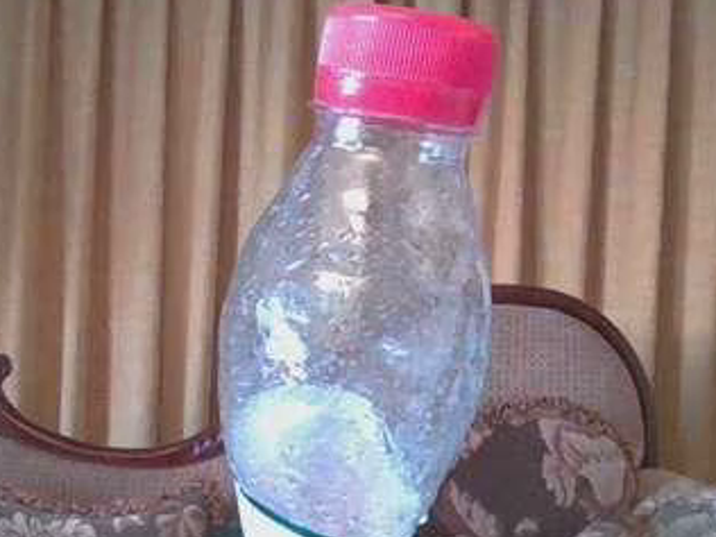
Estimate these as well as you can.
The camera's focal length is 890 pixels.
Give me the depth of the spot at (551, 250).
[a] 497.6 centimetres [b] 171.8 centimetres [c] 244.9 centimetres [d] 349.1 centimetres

[c]

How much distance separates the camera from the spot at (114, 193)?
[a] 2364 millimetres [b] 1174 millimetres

[a]

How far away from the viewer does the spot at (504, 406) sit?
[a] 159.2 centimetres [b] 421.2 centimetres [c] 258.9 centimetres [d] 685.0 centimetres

[a]

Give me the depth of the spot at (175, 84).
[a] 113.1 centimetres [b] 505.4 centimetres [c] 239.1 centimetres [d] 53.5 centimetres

[c]

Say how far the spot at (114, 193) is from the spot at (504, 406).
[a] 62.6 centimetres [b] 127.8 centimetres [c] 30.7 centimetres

[b]

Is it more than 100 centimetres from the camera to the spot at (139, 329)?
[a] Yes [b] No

[a]

